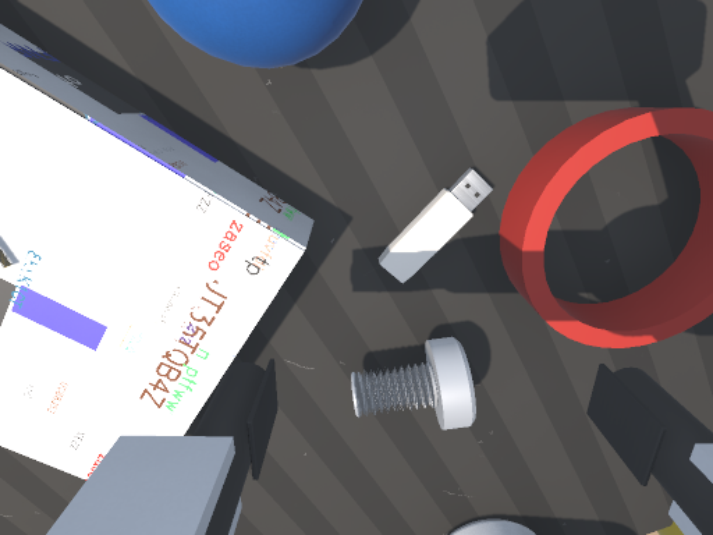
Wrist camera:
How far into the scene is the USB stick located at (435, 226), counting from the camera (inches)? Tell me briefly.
The distance from the camera to the USB stick located at (435, 226) is 6.4 in.
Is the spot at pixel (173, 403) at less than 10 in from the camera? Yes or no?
Yes.
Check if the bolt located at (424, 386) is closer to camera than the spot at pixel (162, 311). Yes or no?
No.
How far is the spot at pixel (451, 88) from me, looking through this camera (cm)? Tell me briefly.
From where the picture was taken, the spot at pixel (451, 88) is about 15.0 cm away.
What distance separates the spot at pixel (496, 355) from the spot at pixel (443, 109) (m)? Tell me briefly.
From the spot at pixel (496, 355) to the spot at pixel (443, 109) it is 0.116 m.
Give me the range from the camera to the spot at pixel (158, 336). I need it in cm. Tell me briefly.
From the viewpoint of this photo, the spot at pixel (158, 336) is 14.5 cm away.
